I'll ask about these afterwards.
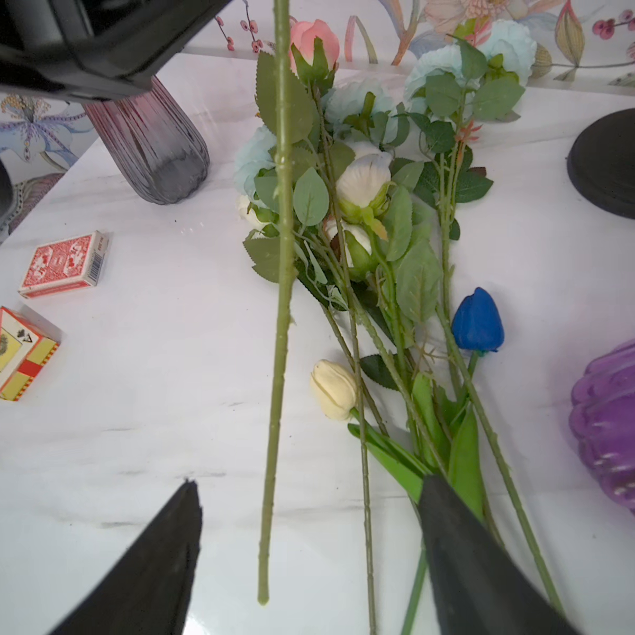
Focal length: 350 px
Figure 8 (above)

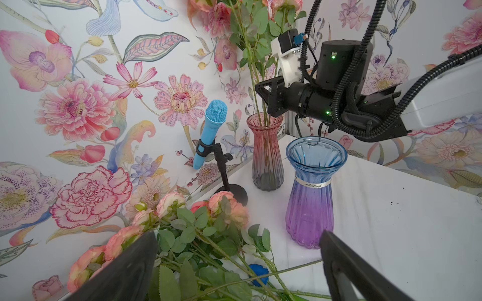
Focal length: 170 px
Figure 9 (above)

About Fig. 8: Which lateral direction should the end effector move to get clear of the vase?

right

